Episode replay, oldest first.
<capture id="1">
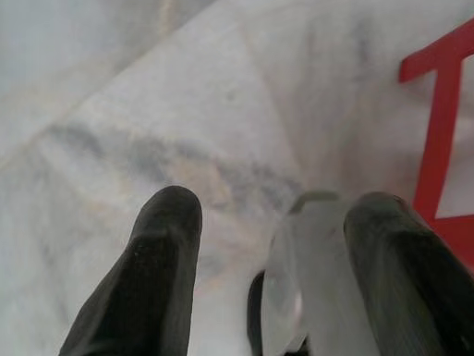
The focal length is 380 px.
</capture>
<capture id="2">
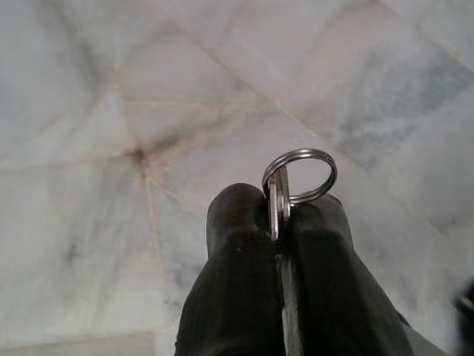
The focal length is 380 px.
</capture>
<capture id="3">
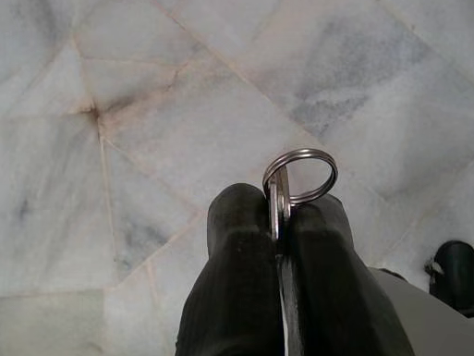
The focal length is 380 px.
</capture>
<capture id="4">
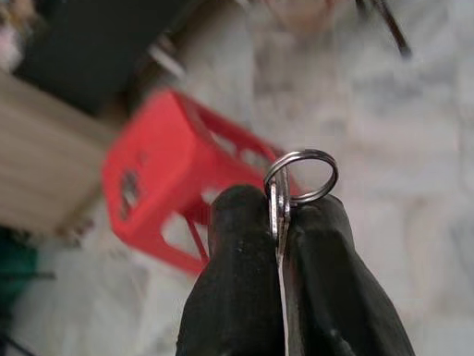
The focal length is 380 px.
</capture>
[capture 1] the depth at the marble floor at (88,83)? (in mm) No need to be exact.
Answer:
588
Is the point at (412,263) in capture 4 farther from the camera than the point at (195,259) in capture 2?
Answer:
Yes.
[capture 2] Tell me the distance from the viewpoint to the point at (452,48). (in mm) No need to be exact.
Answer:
658
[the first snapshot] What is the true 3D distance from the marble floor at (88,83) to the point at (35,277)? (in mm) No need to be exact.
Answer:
301
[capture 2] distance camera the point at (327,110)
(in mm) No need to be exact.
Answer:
669
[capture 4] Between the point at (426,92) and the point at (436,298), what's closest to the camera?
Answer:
point at (436,298)
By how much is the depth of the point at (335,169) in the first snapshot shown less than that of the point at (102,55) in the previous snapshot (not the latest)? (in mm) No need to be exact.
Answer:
122
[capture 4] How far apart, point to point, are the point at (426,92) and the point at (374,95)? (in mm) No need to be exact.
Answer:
137
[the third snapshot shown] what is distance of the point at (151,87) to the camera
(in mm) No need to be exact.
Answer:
696
